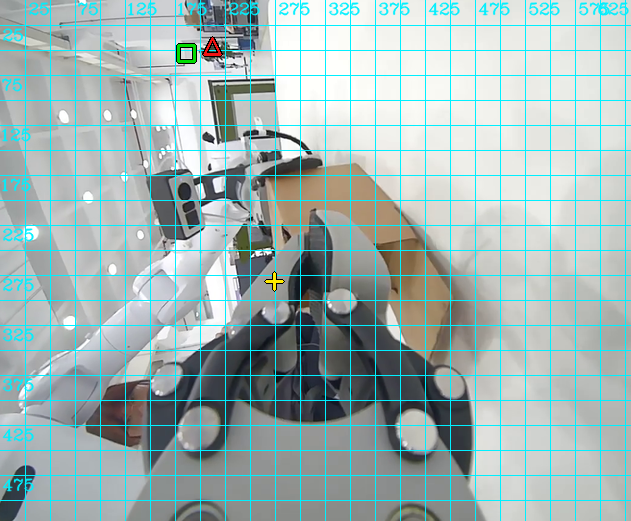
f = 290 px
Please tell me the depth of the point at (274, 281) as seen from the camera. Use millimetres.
100
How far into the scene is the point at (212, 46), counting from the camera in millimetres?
5141
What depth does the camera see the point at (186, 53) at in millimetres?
5707
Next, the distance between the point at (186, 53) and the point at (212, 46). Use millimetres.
1037
